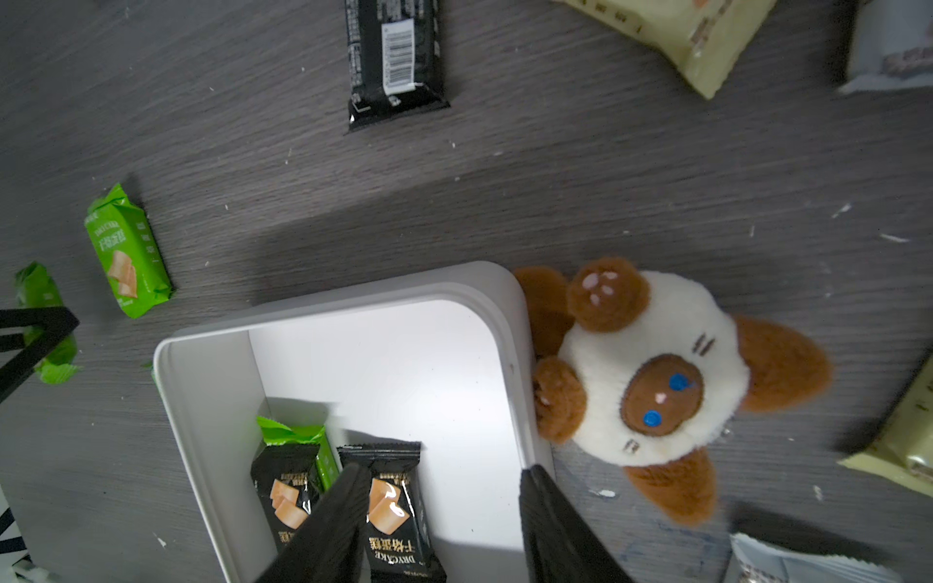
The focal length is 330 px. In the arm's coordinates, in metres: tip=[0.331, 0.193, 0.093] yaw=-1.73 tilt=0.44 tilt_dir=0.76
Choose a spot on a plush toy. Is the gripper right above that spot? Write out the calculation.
Plush toy: at (652, 365)
Spot straight below the gripper: (511, 366)
Gap right in the image ≈ 0.056 m
Gap up in the image ≈ 0.023 m
Image right, in the arm's axes = (cos(yaw), sin(yaw)) = (cos(-1.73), sin(-1.73)) = (-0.159, -0.987)
Image up, in the arm's axes = (-sin(yaw), cos(yaw)) = (0.987, -0.159)
Move = gap right * image right + gap up * image up = 0.056 * (-0.159, -0.987) + 0.023 * (0.987, -0.159) = (0.014, -0.059) m
New position = tip + move = (0.331, 0.193) + (0.014, -0.059) = (0.345, 0.134) m
Distance to move = sqrt(0.014^2 + (-0.059)^2) = 0.061 m
Lined up (within 0.02 m)? 0.061 >= 0.02, so no
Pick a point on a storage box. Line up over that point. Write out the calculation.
Storage box: at (403, 357)
Spot straight below the gripper: (511, 366)
Gap right in the image ≈ -0.059 m
Gap up in the image ≈ -0.002 m
Image right, in the arm's axes = (cos(yaw), sin(yaw)) = (cos(-1.73), sin(-1.73)) = (-0.159, -0.987)
Image up, in the arm's axes = (-sin(yaw), cos(yaw)) = (0.987, -0.159)
Move = gap right * image right + gap up * image up = -0.059 * (-0.159, -0.987) + (-0.002) * (0.987, -0.159) = (0.007, 0.059) m
New position = tip + move = (0.331, 0.193) + (0.007, 0.059) = (0.338, 0.252) m
Distance to move = sqrt(0.007^2 + 0.059^2) = 0.059 m
Lined up to begin with (within 0.02 m)? 0.059 >= 0.02, so no
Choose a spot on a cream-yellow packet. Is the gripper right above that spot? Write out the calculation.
Cream-yellow packet: at (701, 31)
Spot straight below the gripper: (511, 366)
Gap right in the image ≈ 0.062 m
Gap up in the image ≈ 0.126 m
Image right, in the arm's axes = (cos(yaw), sin(yaw)) = (cos(-1.73), sin(-1.73)) = (-0.159, -0.987)
Image up, in the arm's axes = (-sin(yaw), cos(yaw)) = (0.987, -0.159)
Move = gap right * image right + gap up * image up = 0.062 * (-0.159, -0.987) + 0.126 * (0.987, -0.159) = (0.115, -0.081) m
New position = tip + move = (0.331, 0.193) + (0.115, -0.081) = (0.446, 0.112) m
Distance to move = sqrt(0.115^2 + (-0.081)^2) = 0.141 m
Lined up (within 0.02 m)? 0.141 >= 0.02, so no
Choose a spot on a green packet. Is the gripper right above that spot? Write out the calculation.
Green packet: at (118, 225)
Spot straight below the gripper: (511, 366)
Gap right in the image ≈ -0.269 m
Gap up in the image ≈ 0.064 m
Image right, in the arm's axes = (cos(yaw), sin(yaw)) = (cos(-1.73), sin(-1.73)) = (-0.159, -0.987)
Image up, in the arm's axes = (-sin(yaw), cos(yaw)) = (0.987, -0.159)
Move = gap right * image right + gap up * image up = -0.269 * (-0.159, -0.987) + 0.064 * (0.987, -0.159) = (0.106, 0.255) m
New position = tip + move = (0.331, 0.193) + (0.106, 0.255) = (0.437, 0.448) m
Distance to move = sqrt(0.106^2 + 0.255^2) = 0.276 m
Lined up (within 0.02 m)? 0.276 >= 0.02, so no
